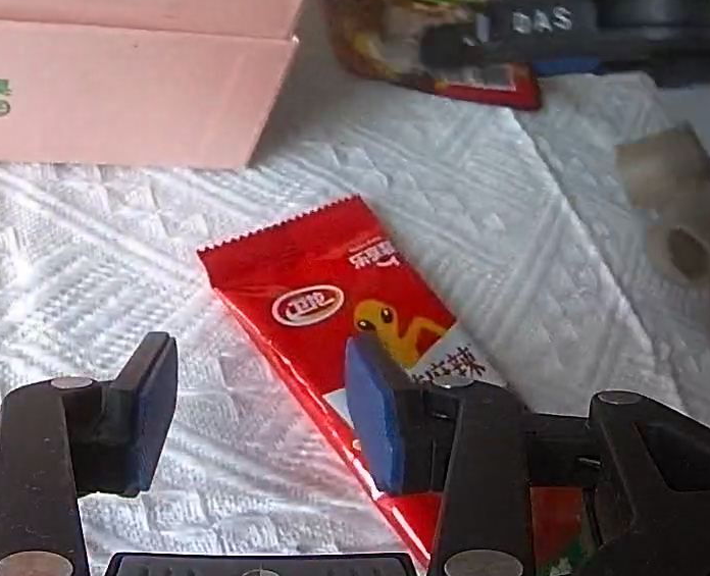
Q: is point (456, 227) closer than 400 mm to the camera
Answer yes or no.
A: Yes
Q: How far does point (565, 373) lie from the point of view of this shot?
A: 240 mm
Q: Report the point-to-point distance between point (430, 335) and point (456, 227).
A: 61 mm
Q: Work out how much farther point (393, 98) lies from the camera than point (83, 556) does.
A: 226 mm
